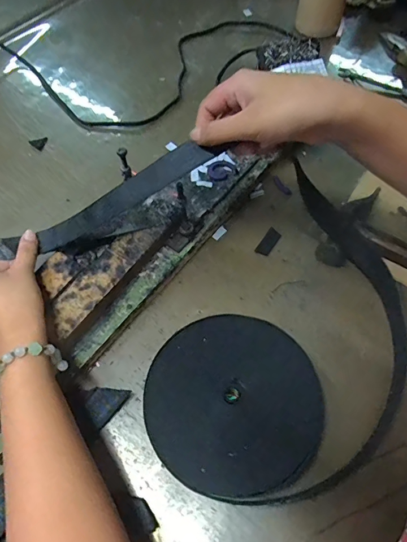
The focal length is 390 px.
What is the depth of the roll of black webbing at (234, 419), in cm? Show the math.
Endpoints: (234, 314), (234, 500)
True span ≈ 17.0 cm
Apparent span = 500 - 314 = 186 px
Distance = focal length × true span / apparent span = 390 × 17.0 / 186 = 35.6 cm
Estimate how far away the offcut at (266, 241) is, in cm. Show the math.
Endpoints: (276, 230), (259, 254)
True span ≈ 3.4 cm
Apparent span = √((276 - 259)² + (254 - 230)²) = 29 px
Distance = focal length × true span / apparent span = 390 × 3.4 / 29 = 45.7 cm
